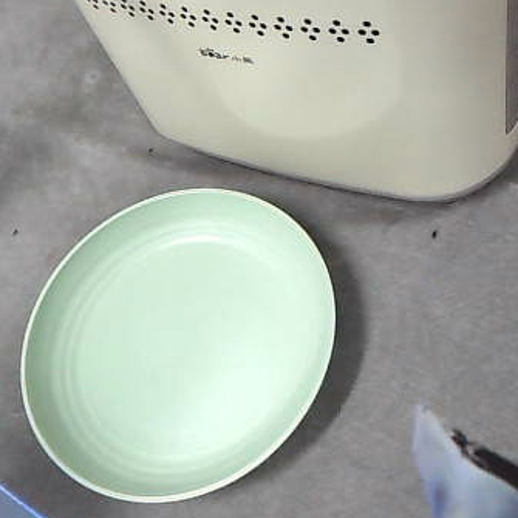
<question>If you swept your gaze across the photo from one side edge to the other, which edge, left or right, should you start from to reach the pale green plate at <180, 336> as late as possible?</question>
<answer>Right.</answer>
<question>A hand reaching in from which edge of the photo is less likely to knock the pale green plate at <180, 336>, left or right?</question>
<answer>Right.</answer>
